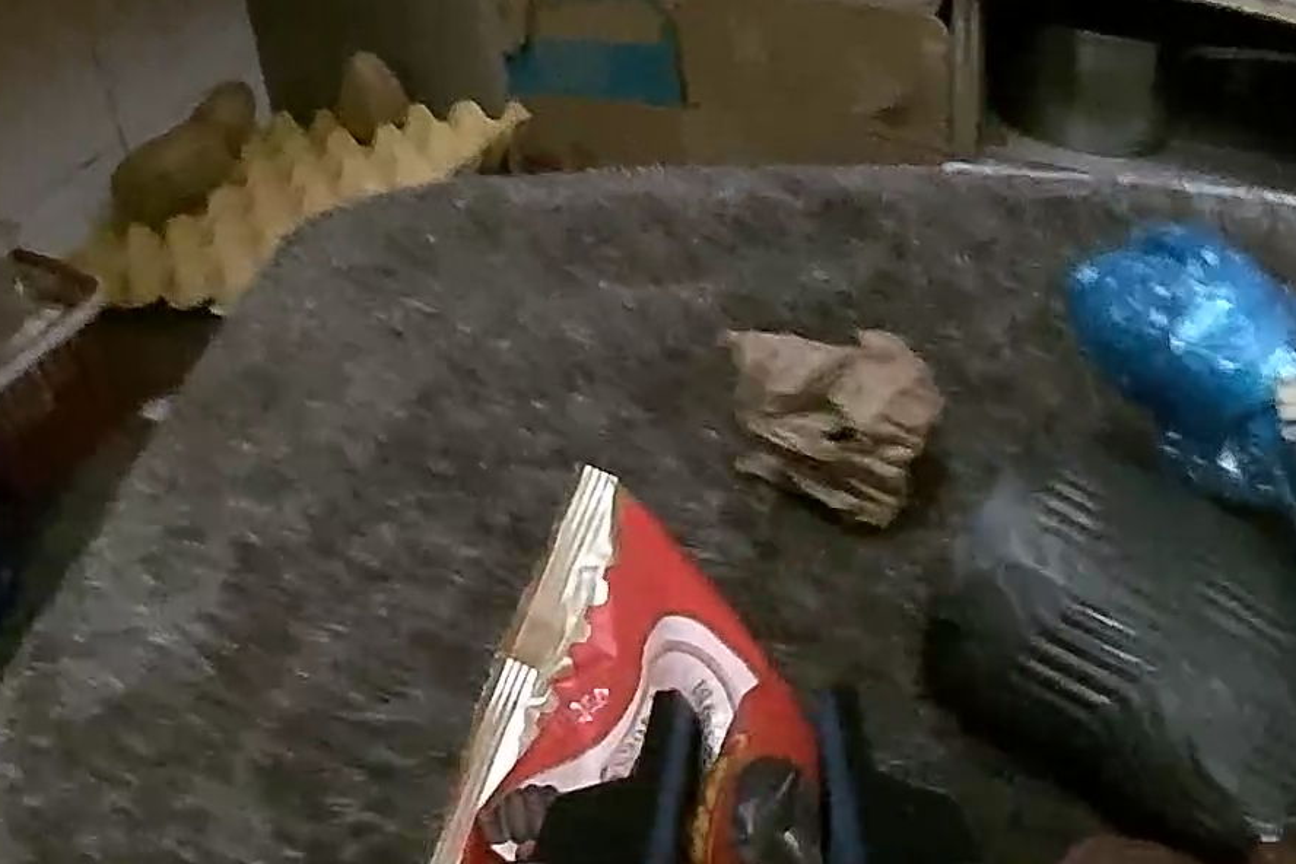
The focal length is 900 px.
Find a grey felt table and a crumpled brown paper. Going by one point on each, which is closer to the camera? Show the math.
Grey felt table: at (283, 502), depth ≈ 23.5 cm
Crumpled brown paper: at (837, 428), depth ≈ 20.1 cm
Comparison: 20.1 < 23.5
Closer: crumpled brown paper
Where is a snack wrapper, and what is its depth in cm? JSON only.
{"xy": [625, 677], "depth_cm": 13.2}
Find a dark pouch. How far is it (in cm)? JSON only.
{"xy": [1130, 647], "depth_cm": 13.8}
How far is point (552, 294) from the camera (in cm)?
29.8
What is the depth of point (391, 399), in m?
0.265
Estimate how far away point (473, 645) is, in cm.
19.9
